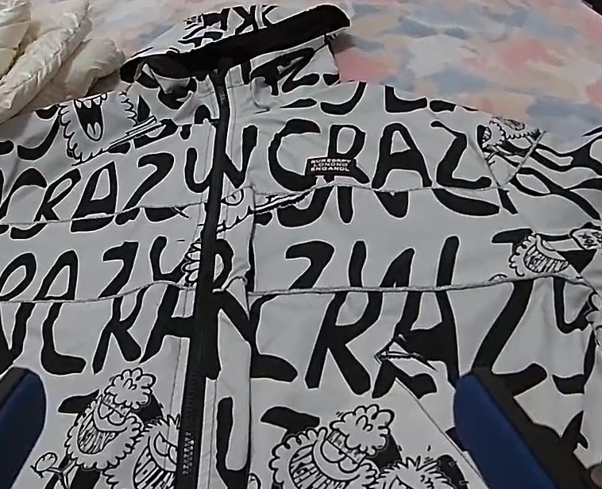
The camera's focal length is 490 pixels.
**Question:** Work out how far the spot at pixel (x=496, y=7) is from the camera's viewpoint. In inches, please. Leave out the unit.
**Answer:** 23.8

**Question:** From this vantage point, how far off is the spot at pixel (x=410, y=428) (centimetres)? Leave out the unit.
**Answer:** 24.4

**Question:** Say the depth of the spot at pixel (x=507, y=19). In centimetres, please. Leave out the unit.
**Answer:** 57.8

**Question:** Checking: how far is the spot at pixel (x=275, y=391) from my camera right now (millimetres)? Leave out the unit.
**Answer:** 264

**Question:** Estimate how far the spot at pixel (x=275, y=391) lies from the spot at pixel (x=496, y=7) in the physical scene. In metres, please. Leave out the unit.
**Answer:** 0.619

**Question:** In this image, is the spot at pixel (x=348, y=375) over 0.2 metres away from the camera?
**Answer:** Yep

